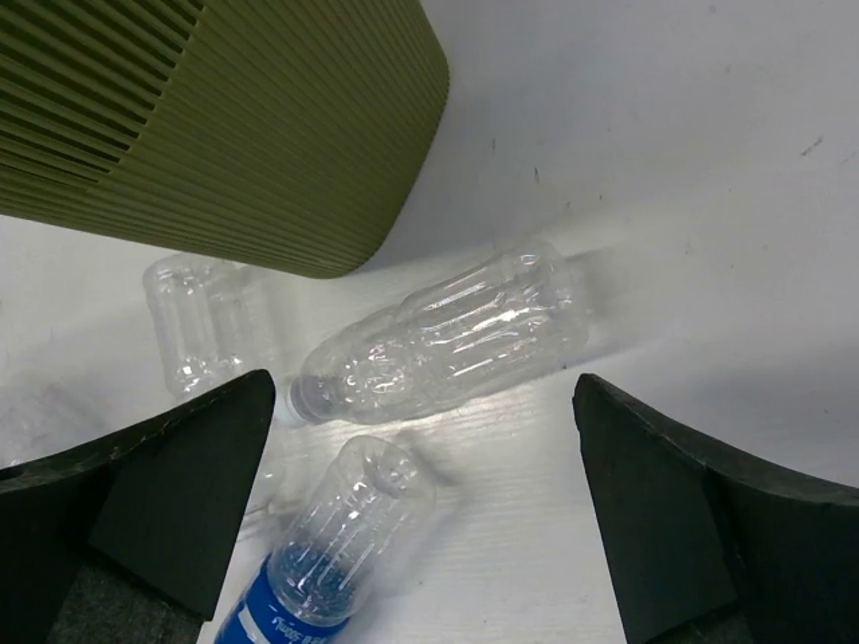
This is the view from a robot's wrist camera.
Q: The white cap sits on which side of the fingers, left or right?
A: Left
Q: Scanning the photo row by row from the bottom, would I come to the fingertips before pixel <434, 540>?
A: No
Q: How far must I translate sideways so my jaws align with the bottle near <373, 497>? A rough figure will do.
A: 3 cm to the left
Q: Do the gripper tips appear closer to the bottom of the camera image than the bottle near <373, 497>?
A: No
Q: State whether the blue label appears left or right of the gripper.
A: Left
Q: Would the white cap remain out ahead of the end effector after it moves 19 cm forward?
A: No
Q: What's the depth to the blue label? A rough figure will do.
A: About 30 cm
